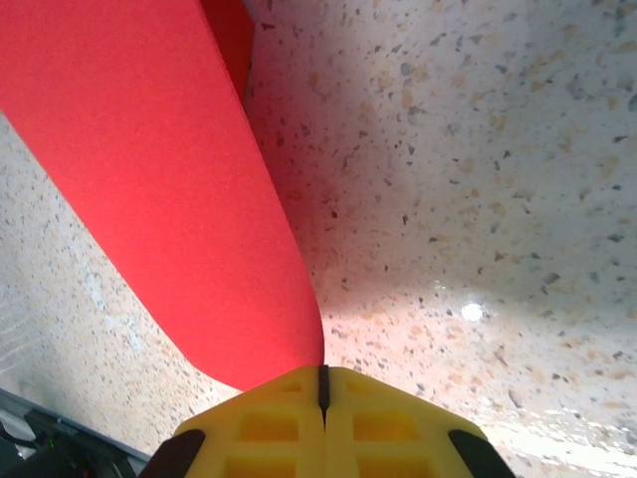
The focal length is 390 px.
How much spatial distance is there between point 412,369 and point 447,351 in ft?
0.051

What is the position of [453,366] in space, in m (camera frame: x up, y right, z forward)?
(-0.037, 0.040, 0.117)

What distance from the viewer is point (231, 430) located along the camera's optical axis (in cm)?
6.3

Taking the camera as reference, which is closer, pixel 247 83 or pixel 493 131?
pixel 493 131

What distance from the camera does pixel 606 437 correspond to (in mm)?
101

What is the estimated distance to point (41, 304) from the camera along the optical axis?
0.286 m

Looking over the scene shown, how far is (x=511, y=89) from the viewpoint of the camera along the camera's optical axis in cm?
8.1

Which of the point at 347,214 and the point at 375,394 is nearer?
the point at 375,394

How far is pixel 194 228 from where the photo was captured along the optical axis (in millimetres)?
138

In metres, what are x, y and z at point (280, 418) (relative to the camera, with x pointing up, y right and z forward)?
(-0.032, -0.007, 0.070)

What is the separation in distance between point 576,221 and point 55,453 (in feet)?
1.519

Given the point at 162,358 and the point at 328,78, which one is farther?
the point at 162,358

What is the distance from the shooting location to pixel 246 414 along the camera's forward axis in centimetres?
6.9

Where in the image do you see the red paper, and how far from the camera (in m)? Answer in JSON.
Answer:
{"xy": [149, 149], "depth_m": 0.130}

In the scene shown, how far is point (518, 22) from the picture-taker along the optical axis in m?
0.076

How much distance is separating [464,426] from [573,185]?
2.18 inches

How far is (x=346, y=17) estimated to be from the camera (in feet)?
0.304

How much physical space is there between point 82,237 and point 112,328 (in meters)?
0.061
